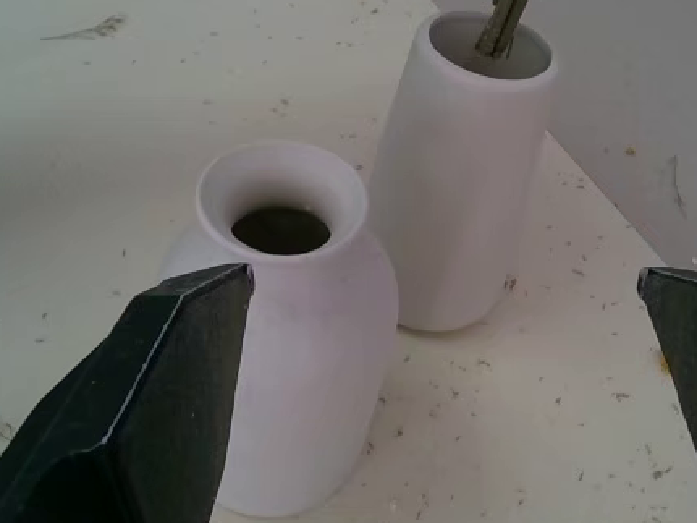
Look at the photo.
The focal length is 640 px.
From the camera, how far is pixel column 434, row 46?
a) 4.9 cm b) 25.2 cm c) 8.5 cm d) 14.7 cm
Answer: b
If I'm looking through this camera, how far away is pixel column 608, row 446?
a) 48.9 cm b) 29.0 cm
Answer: b
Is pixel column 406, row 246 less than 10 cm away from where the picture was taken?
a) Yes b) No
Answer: b
